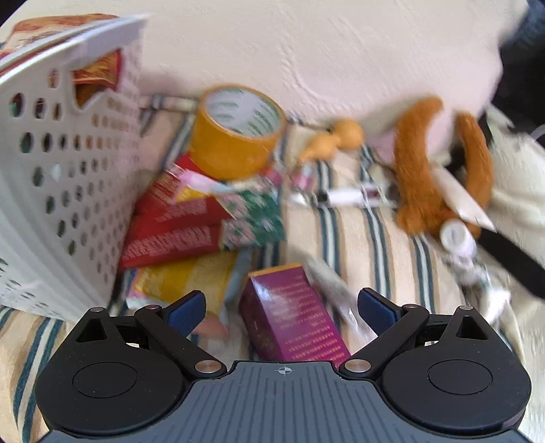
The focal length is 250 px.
Of the pair the pale cushion seen at (307, 51) and the yellow packet seen at (184, 283), the one farther out is the pale cushion.
The estimated distance from the small gourd seen at (334, 138) to the pale cushion seen at (307, 51) is 114 millimeters.
From the viewpoint of this photo, the orange wrapper seen at (95, 78) is 80 millimeters away.
Out of the spot at pixel (325, 332) and the small gourd seen at (334, 138), the one further from the camera is the small gourd seen at (334, 138).
From the viewpoint of this photo, the spot at pixel (232, 126) is 276 millimeters away.
The depth of the spot at pixel (457, 198) is 246 millimeters.
In this image, the depth of the spot at pixel (319, 94) is roughly 279 millimeters.
